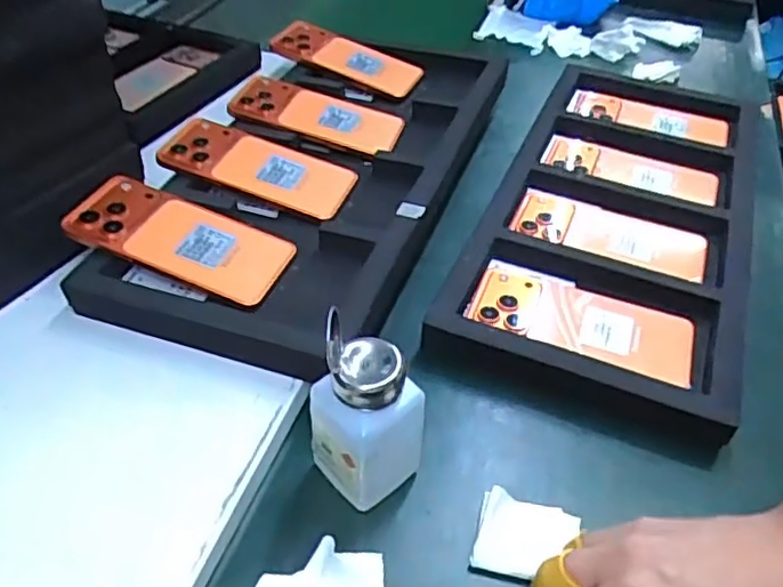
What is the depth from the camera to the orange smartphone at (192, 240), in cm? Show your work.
Opposite edges: (81, 201), (279, 277)
Physical span across the view: about 16.4 cm
Span in the image = sqrt((279 - 81)^2 + (277 - 201)^2) = 212 px
Focal length: about 680 px
Distance = focal length * physical span / span in the image = 680 * 16.4 / 212 = 52.6 cm
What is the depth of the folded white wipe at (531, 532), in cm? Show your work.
Opposite edges: (480, 510), (580, 533)
Physical span across the view: about 6.1 cm
Span in the image = sqrt((580 - 480)^2 + (533 - 510)^2) = 103 px
Distance = focal length * physical span / span in the image = 680 * 6.1 / 103 = 40.3 cm
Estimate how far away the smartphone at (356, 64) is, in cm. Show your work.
Opposite edges: (279, 32), (415, 86)
Physical span across the view: about 16.5 cm
Span in the image = sqrt((415 - 279)^2 + (86 - 32)^2) = 146 px
Distance = focal length * physical span / span in the image = 680 * 16.5 / 146 = 76.8 cm
